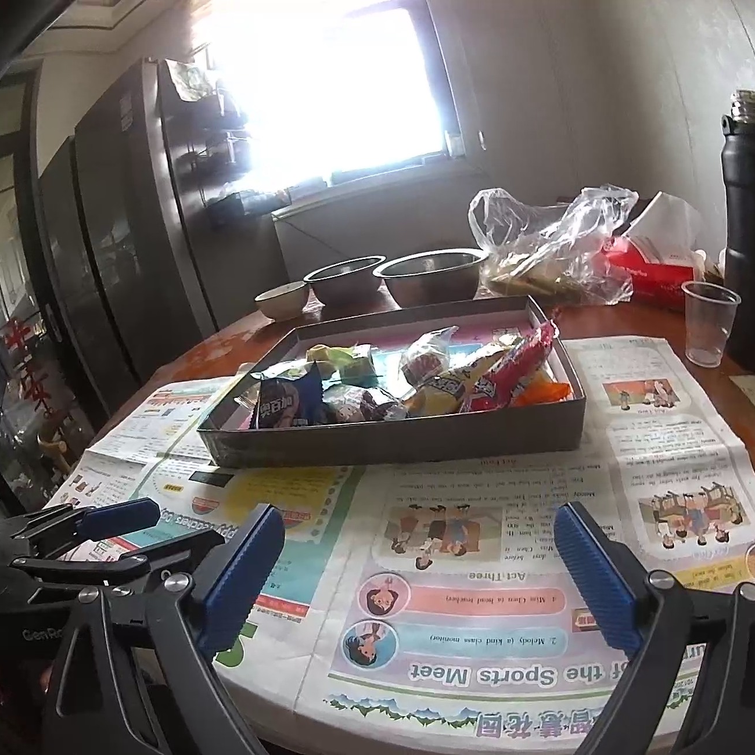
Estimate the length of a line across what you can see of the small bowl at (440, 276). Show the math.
Real size ≈ 12.8 cm
Opposite edges: (386, 283), (479, 271)
Apparent size = sqrt((479 - 386)^2 + (283 - 271)^2) = 94 px
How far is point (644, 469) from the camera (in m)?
0.195
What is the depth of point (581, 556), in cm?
9.2
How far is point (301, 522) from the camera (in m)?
0.215
